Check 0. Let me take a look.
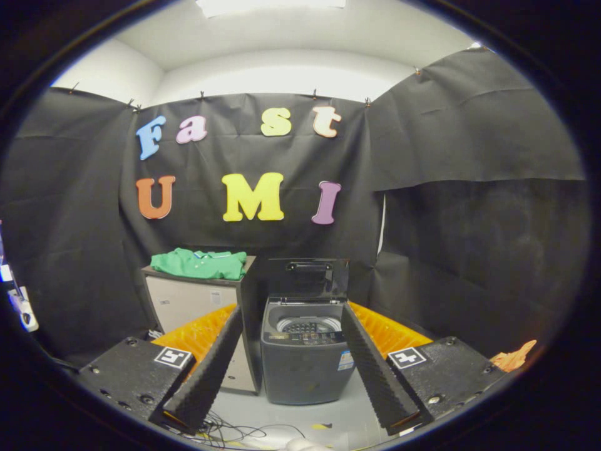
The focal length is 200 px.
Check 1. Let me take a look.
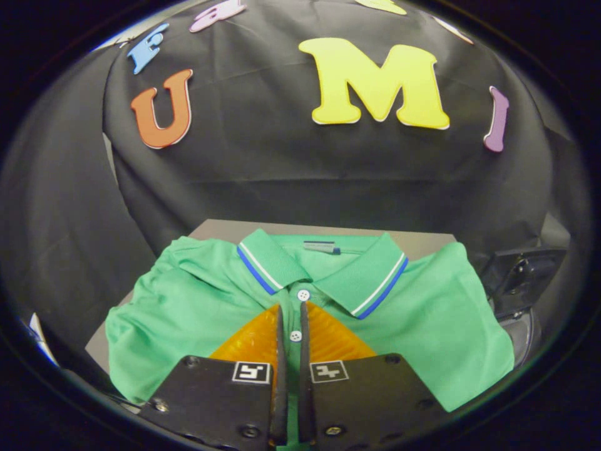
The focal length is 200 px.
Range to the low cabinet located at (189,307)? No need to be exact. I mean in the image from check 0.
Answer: Roughly 56 centimeters
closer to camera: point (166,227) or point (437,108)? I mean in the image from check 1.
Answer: Point (437,108)
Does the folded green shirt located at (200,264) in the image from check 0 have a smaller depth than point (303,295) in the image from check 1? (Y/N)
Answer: N
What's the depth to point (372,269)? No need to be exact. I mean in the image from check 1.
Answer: Roughly 17 centimeters
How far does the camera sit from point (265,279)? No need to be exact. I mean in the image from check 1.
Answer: Roughly 17 centimeters
